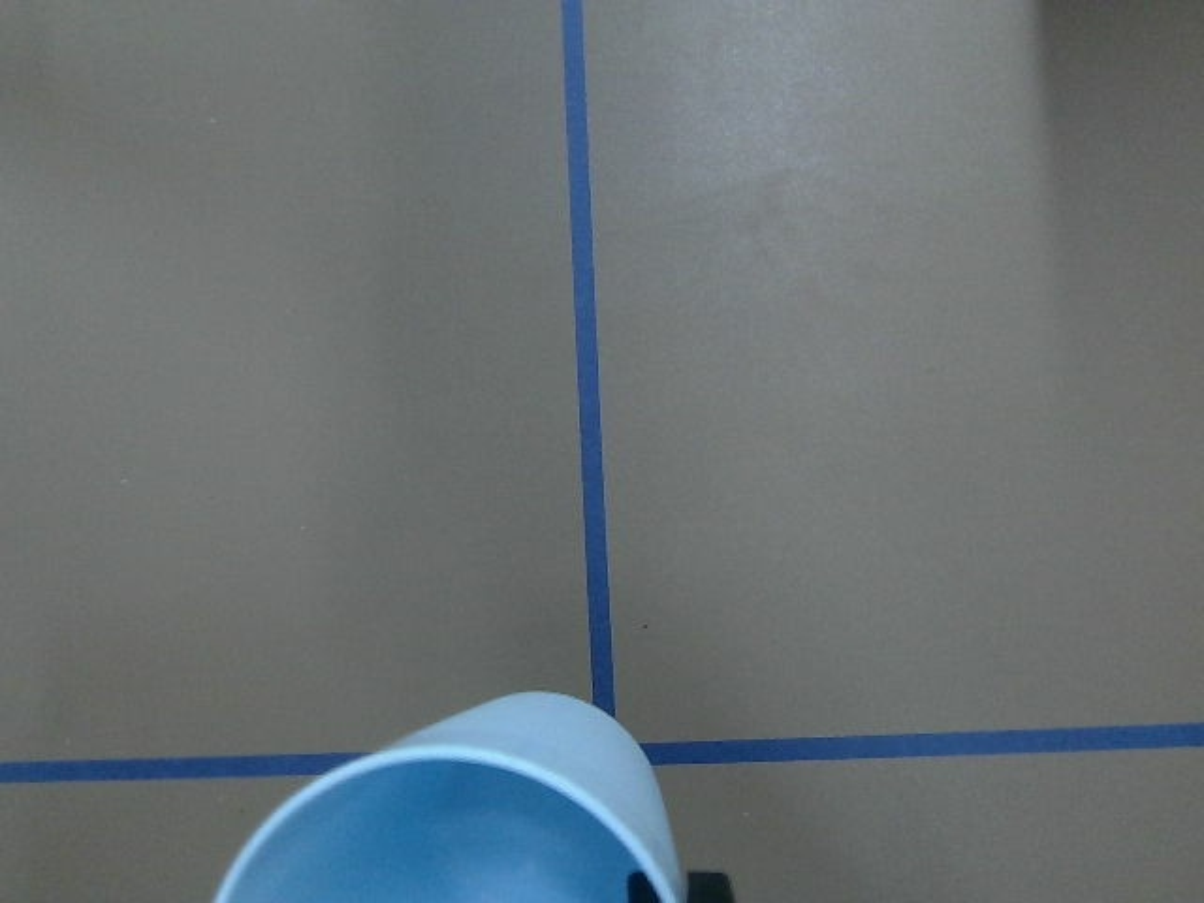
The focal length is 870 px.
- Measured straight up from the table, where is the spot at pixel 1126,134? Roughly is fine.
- Roughly 0in.
